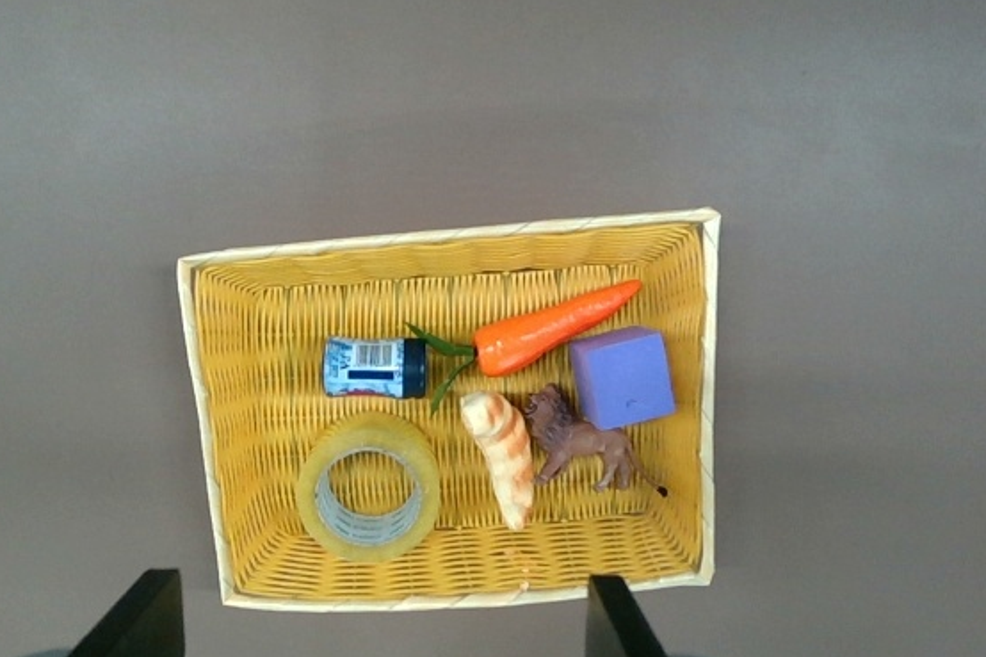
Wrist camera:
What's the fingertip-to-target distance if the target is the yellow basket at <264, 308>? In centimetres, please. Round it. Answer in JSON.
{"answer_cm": 42}

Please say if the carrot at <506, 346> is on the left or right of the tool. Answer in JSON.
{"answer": "right"}

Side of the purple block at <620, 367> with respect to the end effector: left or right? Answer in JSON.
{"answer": "right"}

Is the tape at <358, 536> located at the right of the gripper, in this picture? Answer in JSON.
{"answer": false}

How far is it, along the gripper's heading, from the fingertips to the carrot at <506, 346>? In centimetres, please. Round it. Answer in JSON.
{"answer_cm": 37}

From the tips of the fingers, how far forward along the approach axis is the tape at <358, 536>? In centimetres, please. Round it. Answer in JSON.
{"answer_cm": 38}

